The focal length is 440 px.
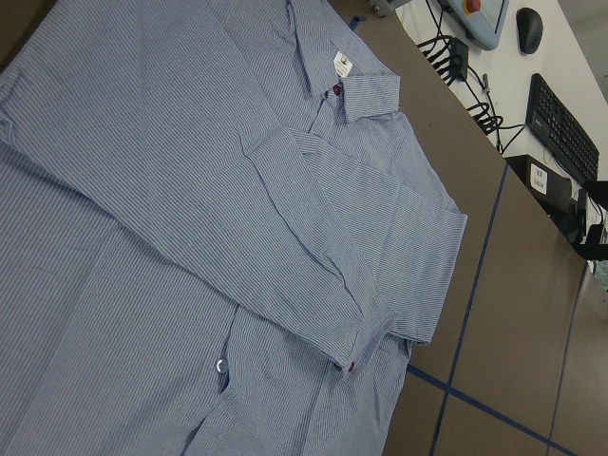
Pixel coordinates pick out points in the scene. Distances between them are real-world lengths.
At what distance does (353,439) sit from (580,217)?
0.934m

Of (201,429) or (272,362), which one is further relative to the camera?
(272,362)

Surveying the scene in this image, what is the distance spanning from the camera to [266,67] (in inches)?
17.76

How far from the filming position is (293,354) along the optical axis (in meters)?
0.467

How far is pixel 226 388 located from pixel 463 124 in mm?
528

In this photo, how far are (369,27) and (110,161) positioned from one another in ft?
1.202

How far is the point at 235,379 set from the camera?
41.5cm

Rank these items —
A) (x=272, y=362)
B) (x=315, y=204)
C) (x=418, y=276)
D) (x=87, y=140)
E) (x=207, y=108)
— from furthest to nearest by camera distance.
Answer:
1. (x=418, y=276)
2. (x=315, y=204)
3. (x=272, y=362)
4. (x=207, y=108)
5. (x=87, y=140)

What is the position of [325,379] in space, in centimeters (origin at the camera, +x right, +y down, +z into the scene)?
(2.3, 16.6, 49.3)

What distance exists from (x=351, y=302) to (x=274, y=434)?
163 mm

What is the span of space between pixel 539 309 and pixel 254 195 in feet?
2.254

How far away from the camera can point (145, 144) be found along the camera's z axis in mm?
368

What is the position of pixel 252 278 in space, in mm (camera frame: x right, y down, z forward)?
(-51, 47, 430)

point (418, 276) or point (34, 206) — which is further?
point (418, 276)

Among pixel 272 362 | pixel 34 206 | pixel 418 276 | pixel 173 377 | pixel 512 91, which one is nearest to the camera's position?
pixel 34 206

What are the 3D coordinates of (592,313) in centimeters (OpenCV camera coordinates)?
(68.8, 19.9, 105.3)

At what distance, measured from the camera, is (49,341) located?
32.1 centimetres

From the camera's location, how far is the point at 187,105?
0.392m

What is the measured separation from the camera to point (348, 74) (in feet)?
1.727

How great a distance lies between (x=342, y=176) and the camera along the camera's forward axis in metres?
0.517

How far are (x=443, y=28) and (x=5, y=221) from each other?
0.802 meters

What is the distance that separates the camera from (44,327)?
319 mm

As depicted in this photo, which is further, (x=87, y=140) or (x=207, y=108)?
(x=207, y=108)
